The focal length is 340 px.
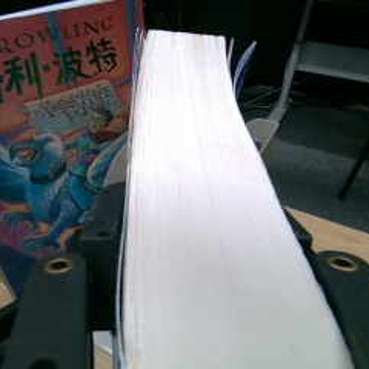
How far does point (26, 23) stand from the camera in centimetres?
20.0

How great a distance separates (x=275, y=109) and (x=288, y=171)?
1.667 feet

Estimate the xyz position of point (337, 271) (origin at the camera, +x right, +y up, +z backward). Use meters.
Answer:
(0.031, -0.018, -0.071)

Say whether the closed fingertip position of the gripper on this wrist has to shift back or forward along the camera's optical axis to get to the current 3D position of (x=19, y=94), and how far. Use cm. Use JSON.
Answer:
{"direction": "forward", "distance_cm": 10.0}

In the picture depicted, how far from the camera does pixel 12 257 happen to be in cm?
23.7

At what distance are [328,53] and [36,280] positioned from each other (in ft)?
6.359

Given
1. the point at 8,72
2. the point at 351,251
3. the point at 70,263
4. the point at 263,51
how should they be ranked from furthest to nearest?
the point at 263,51
the point at 351,251
the point at 8,72
the point at 70,263

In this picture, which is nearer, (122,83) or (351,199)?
(122,83)

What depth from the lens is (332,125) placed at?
1869 millimetres

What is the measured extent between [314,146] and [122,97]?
1.596 metres

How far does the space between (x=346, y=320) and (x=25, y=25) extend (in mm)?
226

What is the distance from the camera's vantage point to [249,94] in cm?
207.5

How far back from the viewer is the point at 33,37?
20.6 centimetres

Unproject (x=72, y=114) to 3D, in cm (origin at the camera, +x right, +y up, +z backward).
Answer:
(-8.5, 5.3, -24.6)

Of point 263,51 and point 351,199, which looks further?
point 263,51

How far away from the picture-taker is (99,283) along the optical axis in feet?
0.247

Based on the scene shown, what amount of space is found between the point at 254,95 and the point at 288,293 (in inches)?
83.33

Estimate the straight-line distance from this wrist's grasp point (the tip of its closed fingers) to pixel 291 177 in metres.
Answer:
1.476

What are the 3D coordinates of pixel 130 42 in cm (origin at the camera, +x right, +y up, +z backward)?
(-4.2, 11.0, -25.5)

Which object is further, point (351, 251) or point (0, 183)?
point (351, 251)

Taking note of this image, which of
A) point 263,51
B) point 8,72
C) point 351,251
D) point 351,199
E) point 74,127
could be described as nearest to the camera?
point 8,72

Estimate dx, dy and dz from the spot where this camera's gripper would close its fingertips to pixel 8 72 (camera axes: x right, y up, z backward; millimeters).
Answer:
(-111, 78, -91)

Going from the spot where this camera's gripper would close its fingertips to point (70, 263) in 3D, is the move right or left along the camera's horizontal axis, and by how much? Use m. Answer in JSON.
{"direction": "left", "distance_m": 0.022}

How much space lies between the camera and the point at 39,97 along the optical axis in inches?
8.80

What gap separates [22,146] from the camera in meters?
0.225

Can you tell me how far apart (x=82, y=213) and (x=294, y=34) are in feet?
6.006

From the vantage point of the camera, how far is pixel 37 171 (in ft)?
0.781
